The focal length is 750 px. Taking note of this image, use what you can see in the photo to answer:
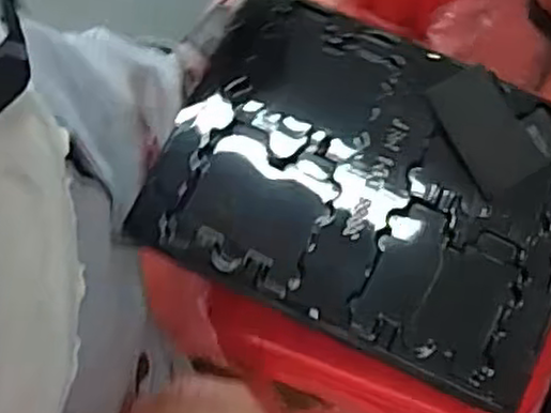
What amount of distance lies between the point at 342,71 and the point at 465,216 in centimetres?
14.0

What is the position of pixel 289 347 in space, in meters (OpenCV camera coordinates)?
(0.013, 0.122, 0.661)

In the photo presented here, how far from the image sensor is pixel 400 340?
1.683ft

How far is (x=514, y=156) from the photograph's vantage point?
0.52 m

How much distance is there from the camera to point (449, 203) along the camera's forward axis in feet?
1.73

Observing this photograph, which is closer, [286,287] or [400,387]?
[286,287]

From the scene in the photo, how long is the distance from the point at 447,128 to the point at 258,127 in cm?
13.8

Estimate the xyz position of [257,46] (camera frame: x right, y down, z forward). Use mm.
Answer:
(-14, -120, 560)

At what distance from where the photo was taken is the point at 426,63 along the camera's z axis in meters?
0.54

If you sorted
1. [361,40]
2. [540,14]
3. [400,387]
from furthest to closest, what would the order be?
1. [540,14]
2. [400,387]
3. [361,40]

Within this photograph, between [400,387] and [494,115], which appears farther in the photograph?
[400,387]

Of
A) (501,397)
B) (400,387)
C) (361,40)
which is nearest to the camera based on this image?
(501,397)

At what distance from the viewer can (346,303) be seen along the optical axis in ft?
1.71

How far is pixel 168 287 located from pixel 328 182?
59.3 centimetres

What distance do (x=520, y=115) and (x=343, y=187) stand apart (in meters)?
0.14

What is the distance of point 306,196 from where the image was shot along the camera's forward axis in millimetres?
539

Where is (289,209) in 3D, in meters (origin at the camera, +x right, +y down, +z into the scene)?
(0.010, 0.002, 0.539)

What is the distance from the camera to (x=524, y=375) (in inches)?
19.46

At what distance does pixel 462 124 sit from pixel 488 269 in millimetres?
104

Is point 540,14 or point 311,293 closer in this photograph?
point 311,293

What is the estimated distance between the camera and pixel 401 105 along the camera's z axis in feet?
1.77

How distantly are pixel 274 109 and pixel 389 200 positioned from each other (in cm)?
10.9

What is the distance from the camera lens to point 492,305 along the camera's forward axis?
512mm
